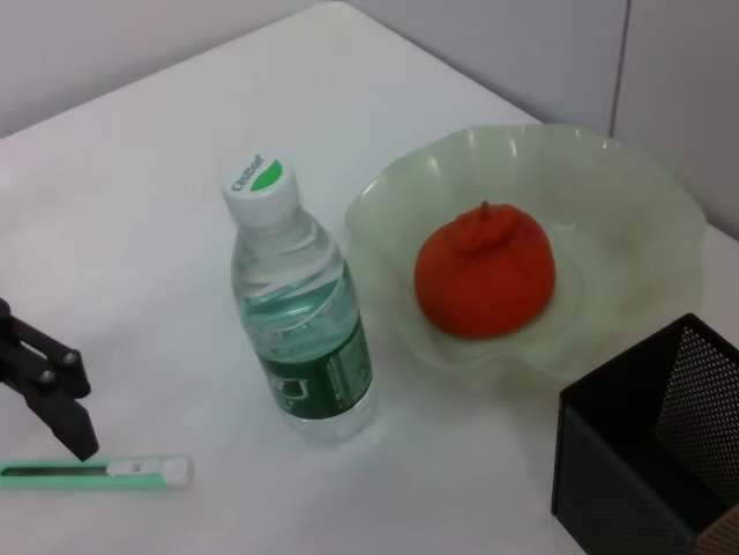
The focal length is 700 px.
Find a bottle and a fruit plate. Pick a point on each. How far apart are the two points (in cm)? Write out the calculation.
Bottle: at (303, 337), depth ≈ 34.1 cm
Fruit plate: at (648, 197), depth ≈ 45.1 cm
Offset across the image ≈ 22.5 cm
Depth offset = 45.1 − 34.1 = 11.0 cm
Distance = √(offset across the image² + depth offset²) = √(22.5² + 11.0²) = 25.0 cm
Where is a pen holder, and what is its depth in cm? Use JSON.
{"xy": [648, 461], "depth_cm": 37.0}
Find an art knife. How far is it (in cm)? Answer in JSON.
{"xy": [92, 471], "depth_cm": 40.3}
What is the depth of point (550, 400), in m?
0.412
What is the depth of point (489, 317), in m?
0.420
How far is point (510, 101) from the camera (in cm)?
63.5
